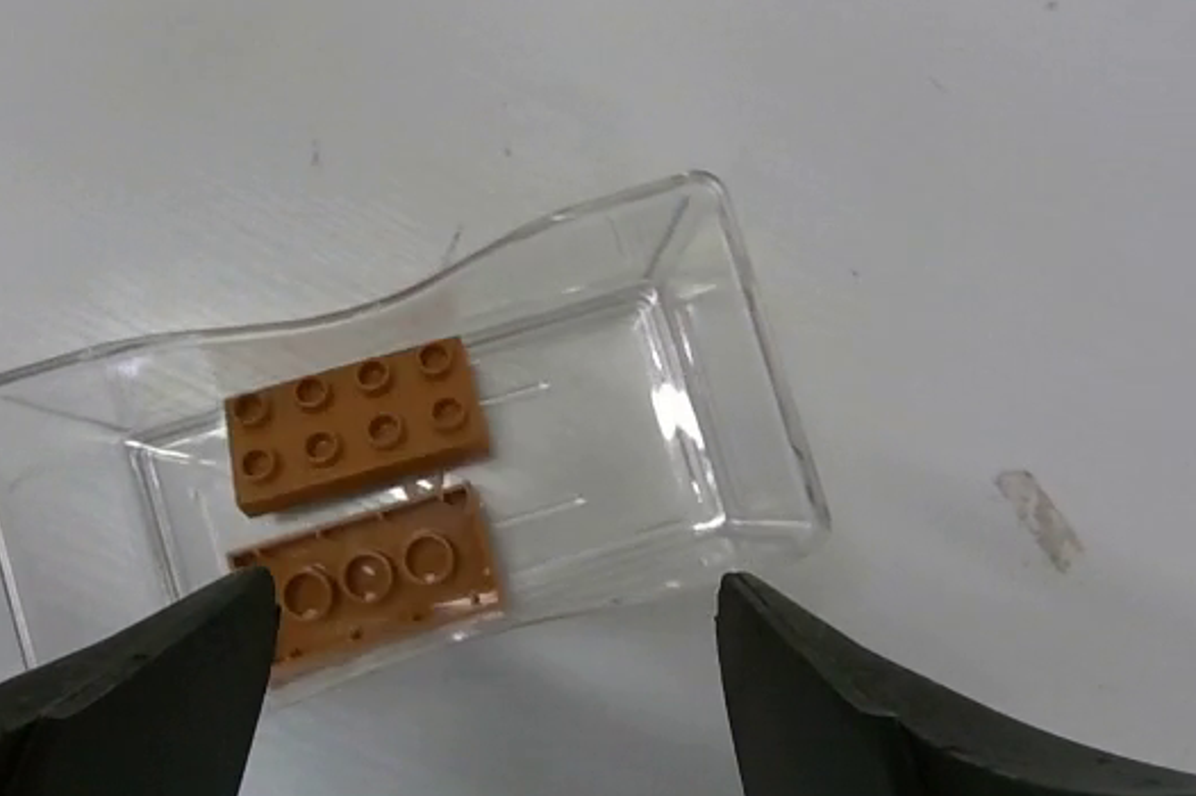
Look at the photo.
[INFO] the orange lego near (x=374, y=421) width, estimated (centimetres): 3.1
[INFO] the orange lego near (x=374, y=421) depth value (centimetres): 22.4
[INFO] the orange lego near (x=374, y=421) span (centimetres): 6.3
